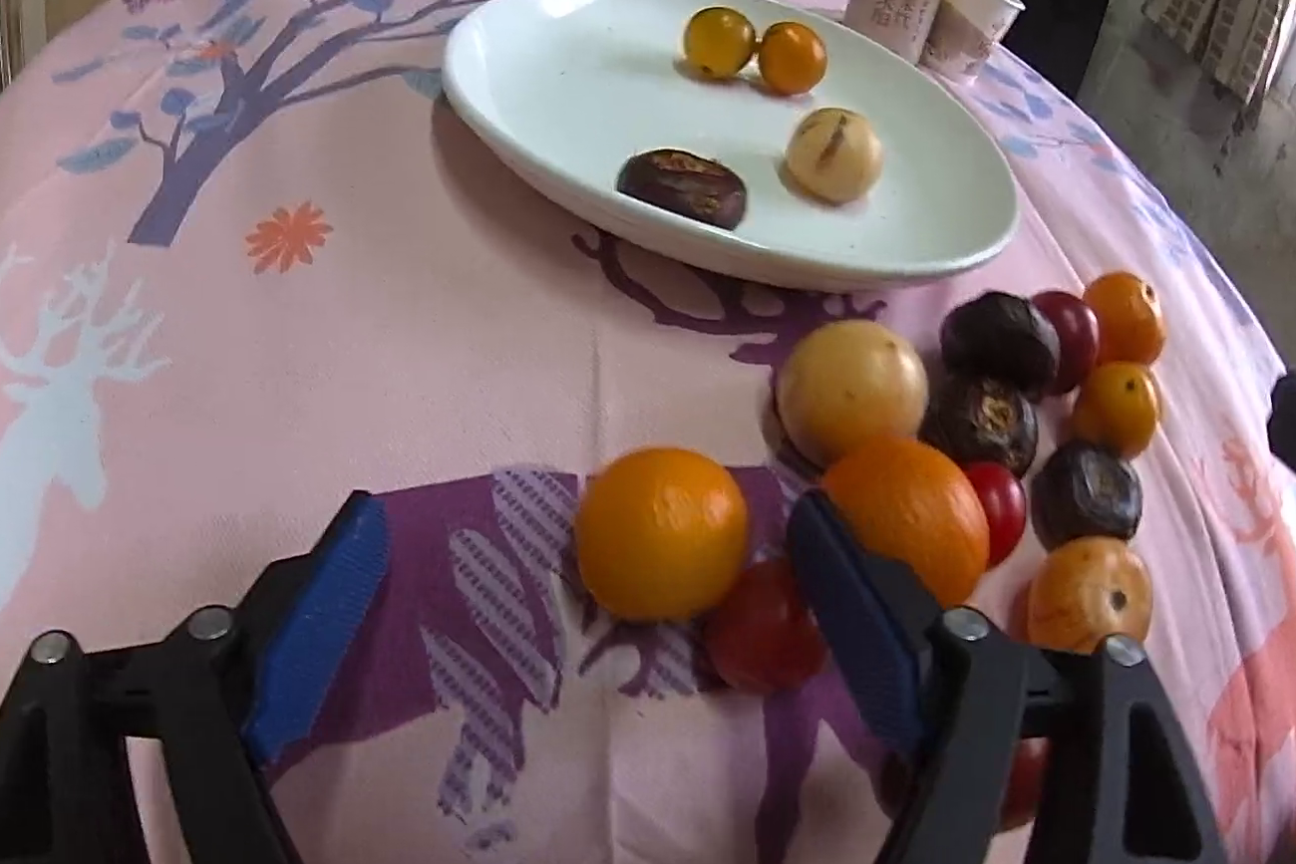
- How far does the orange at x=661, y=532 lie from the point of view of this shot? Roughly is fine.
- about 11 cm
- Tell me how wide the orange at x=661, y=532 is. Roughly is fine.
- about 4 cm
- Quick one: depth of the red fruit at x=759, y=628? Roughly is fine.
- about 11 cm
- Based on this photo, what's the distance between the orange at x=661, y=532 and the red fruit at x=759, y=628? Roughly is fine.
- about 3 cm
